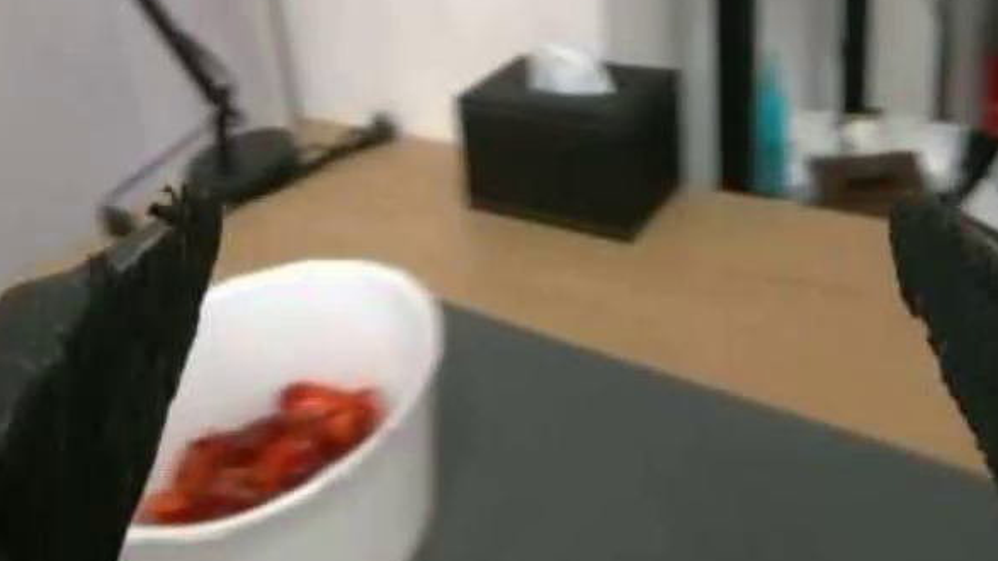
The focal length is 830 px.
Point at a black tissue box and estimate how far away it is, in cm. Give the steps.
Pixel: (575, 162)
Endpoints: (463, 140), (677, 156)
Apparent size = sqrt((677 - 463)^2 + (156 - 140)^2) = 215 px
True size: about 21.9 cm
Depth = focal length * true size / apparent size = 830 * 21.9 / 215 = 84.5 cm
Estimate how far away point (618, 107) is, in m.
0.787
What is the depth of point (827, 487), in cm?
51.7
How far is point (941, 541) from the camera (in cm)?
47.2
